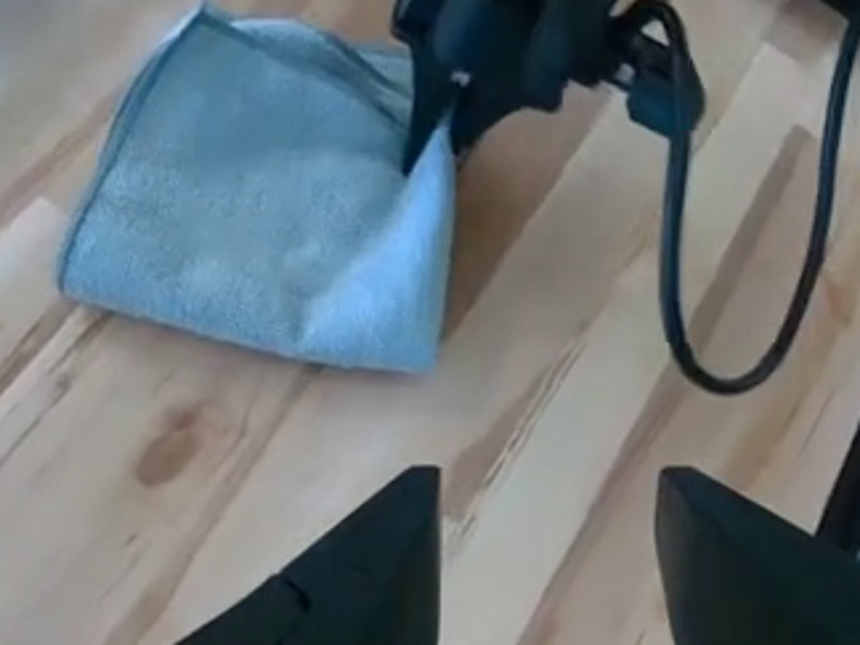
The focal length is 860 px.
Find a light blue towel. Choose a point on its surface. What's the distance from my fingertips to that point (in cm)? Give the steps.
Where the fingertips would meet: at (563, 510), depth ~ 11.0 cm
Light blue towel: at (261, 237), depth ~ 36.4 cm
Ahead = object depth - fingertip depth = 36.4 - 11.0 = 25.4 cm
Right of the fingertips ~ -10.4 cm
Down from the fingertips ~ -7.1 cm
Straight-line distance = sqrt(ahead**2 + right**2 + down**2) = sqrt(25.4**2 + (-10.4)**2 + (-7.1)**2) = 28.4 cm
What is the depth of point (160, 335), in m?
0.345
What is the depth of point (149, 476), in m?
0.327
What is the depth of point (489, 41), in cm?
31.1
